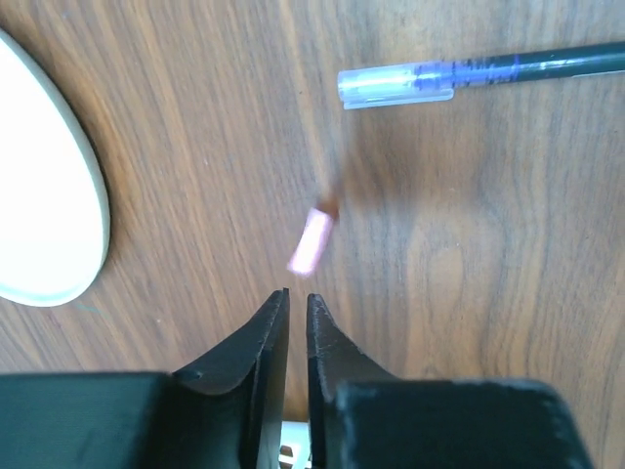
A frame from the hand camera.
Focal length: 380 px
gap between jaw tips and the pink cap? Answer: 0.051 m
